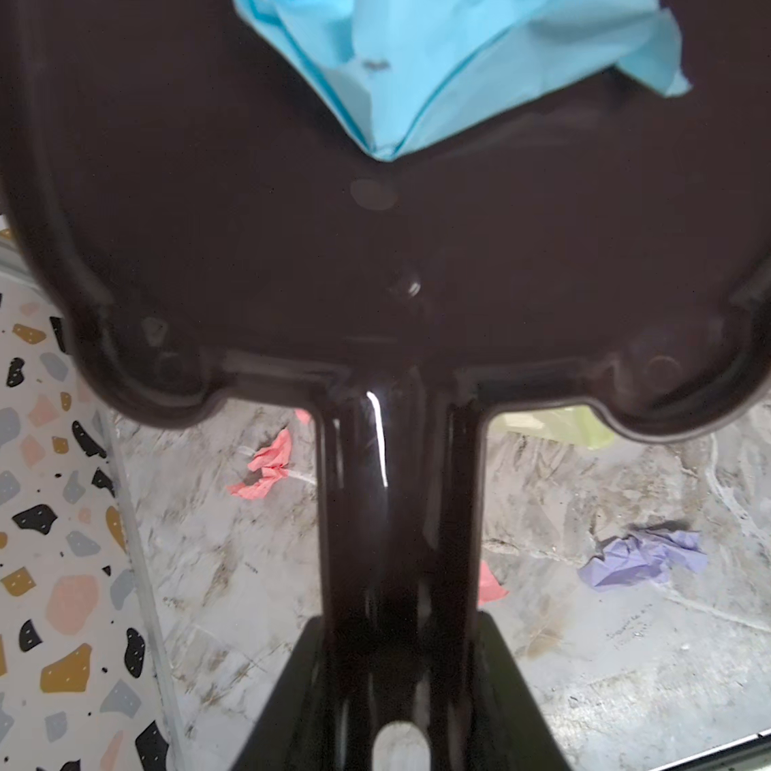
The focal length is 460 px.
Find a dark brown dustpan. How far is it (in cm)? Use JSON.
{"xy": [385, 250], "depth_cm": 8.0}
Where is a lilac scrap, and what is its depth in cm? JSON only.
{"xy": [642, 555], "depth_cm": 35.5}
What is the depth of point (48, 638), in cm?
45.6
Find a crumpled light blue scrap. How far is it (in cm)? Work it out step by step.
Location: (455, 39)
Opposite edges: (284, 57), (681, 57)
Size in the image = 681 - 284 = 397 px
True size ~ 6.2 cm
Depth = focal length * true size / size in the image = 460 * 6.2 / 397 = 7.2 cm
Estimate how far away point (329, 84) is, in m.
0.071
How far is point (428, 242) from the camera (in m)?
0.080
